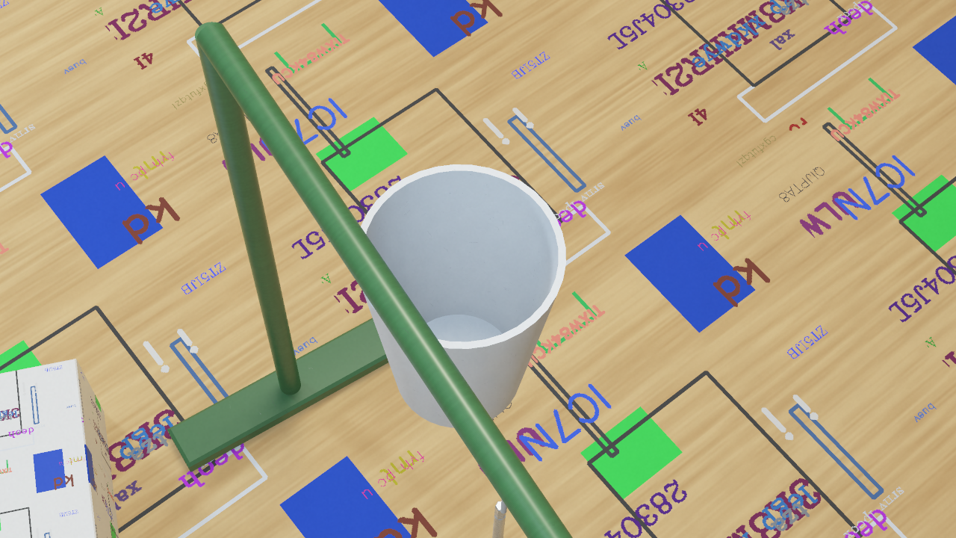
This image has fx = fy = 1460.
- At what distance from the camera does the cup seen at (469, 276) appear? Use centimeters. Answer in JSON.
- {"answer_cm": 65.5}
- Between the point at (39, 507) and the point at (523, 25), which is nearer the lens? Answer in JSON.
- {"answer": "point at (39, 507)"}
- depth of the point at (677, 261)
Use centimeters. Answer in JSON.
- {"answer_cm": 99.2}
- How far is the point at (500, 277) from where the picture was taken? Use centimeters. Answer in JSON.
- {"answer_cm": 64.6}
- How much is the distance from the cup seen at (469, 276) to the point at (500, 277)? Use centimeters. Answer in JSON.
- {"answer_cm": 1.6}
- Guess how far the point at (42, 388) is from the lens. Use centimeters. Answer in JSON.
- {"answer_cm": 84.9}
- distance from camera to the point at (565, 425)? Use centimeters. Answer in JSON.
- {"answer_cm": 93.3}
